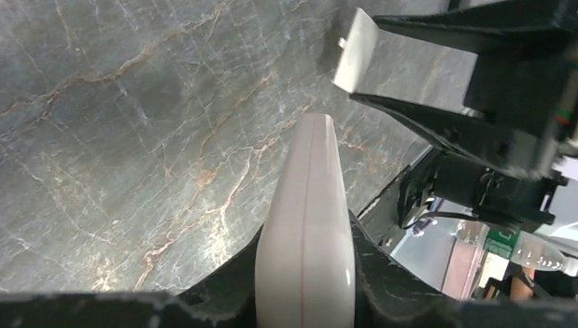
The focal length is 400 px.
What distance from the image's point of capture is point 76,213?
0.537ft

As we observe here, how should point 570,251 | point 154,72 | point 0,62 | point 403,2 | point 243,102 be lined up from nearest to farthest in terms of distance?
point 0,62
point 154,72
point 243,102
point 403,2
point 570,251

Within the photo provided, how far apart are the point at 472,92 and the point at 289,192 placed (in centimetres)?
21.6

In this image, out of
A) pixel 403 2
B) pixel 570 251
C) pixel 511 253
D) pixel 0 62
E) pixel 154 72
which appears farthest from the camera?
pixel 511 253

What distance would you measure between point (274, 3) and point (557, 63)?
0.144 meters

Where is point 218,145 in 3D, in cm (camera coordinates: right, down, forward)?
(-3.6, -1.0, 21.2)

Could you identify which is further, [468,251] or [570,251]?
[468,251]

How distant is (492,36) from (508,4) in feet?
0.060

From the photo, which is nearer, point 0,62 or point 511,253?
point 0,62

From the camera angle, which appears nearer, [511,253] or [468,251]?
[511,253]

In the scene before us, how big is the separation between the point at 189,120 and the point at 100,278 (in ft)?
0.261

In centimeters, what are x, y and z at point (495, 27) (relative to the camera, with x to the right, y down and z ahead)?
(10.9, -7.2, 20.4)

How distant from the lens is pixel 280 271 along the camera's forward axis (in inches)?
2.86

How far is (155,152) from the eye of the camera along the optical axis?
183mm

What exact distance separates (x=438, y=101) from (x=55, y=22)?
431 mm

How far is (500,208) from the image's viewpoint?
17.52 inches

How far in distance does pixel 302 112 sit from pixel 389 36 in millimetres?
121

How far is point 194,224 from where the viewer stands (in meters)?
0.217

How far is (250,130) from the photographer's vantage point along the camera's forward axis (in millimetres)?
228

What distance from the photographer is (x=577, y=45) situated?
0.583 ft

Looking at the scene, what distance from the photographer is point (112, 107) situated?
0.528ft

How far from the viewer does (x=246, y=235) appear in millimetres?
119

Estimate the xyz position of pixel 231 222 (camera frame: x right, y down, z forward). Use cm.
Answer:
(-3.4, 3.5, 24.1)
